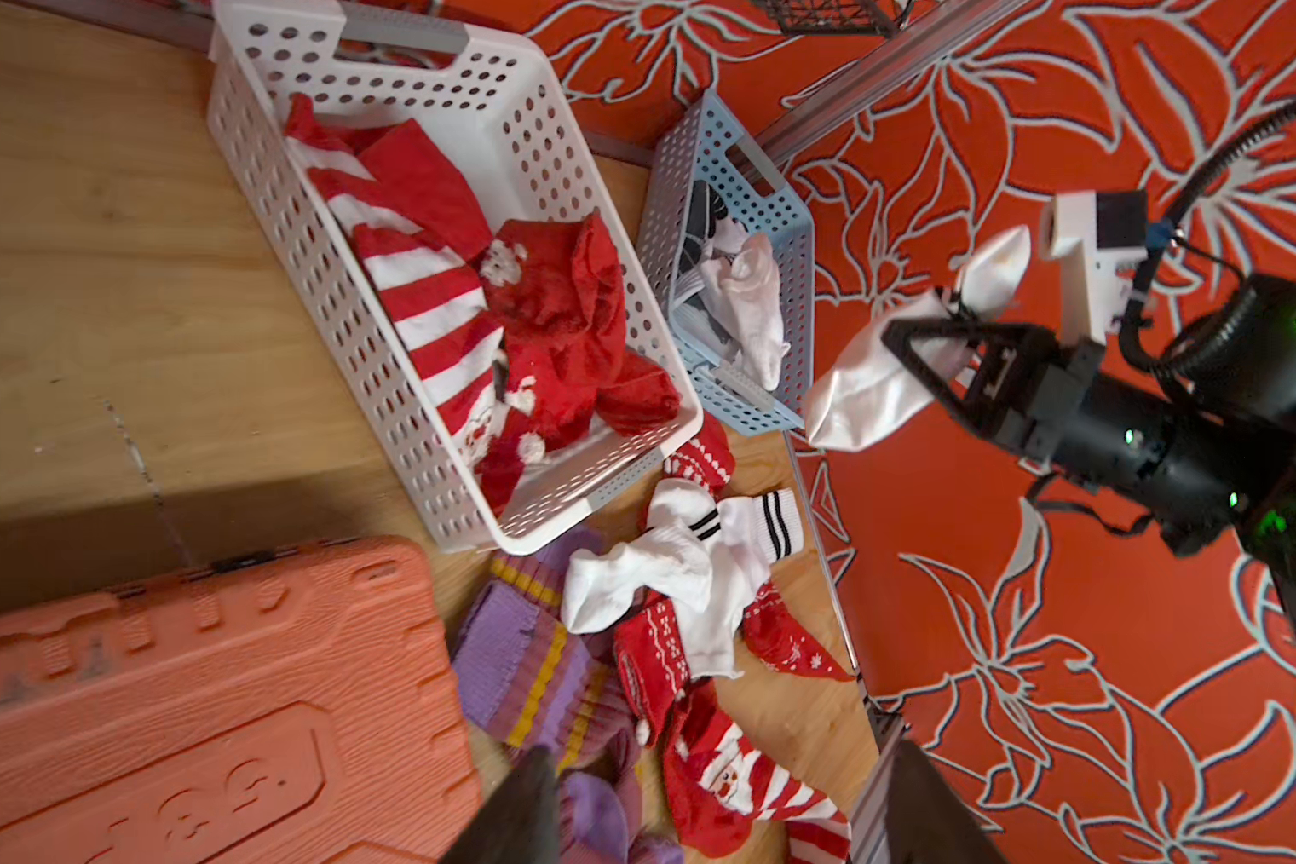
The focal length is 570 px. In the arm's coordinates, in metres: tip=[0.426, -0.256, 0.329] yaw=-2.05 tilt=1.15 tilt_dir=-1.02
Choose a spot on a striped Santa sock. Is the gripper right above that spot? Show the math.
Striped Santa sock: at (729, 790)
Where the gripper would land: (278, 745)
Gap right in the picture ≈ 0.324 m
Gap up in the picture ≈ -0.037 m
Picture right, in the arm's axes = (cos(yaw), sin(yaw)) = (cos(-2.05), sin(-2.05)) = (-0.461, -0.887)
Picture up, in the arm's axes = (-sin(yaw), cos(yaw)) = (0.887, -0.461)
Move = gap right × picture right + gap up × picture up = 0.324 × (-0.461, -0.887) + (-0.037) × (0.887, -0.461) = (-0.182, -0.270) m
Target = tip + move = (0.426, -0.256) + (-0.182, -0.270) = (0.244, -0.526) m
Length of the move = √((-0.182)² + (-0.270)²) = 0.326 m
Lined up (within 0.02 m)? 0.326 ≥ 0.02, so no
